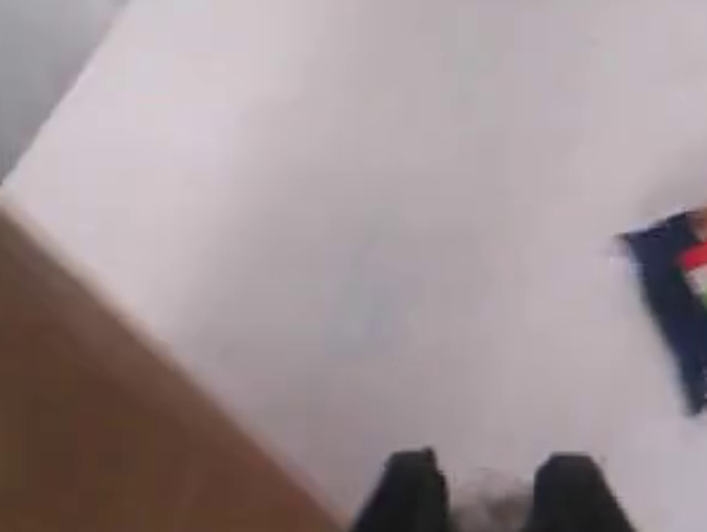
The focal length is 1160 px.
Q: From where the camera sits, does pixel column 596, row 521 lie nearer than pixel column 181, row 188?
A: yes
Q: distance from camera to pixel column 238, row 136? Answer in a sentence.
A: Its depth is about 71.4 cm.
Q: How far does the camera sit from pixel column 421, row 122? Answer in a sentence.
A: That's 65.8 cm.
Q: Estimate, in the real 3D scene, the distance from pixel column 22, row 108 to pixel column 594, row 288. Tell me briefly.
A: About 47.2 cm apart.
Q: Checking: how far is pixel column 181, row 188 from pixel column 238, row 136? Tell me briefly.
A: About 4.7 cm.
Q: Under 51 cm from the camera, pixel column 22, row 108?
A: no
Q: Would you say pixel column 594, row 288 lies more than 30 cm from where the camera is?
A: yes
